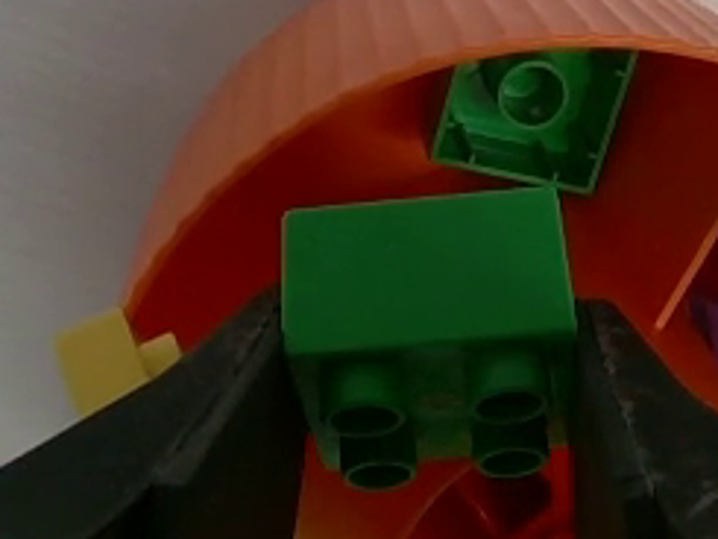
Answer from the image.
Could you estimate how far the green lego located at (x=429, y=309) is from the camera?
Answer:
approx. 12.7 centimeters
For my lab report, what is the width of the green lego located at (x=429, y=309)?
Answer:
approx. 3.1 centimeters
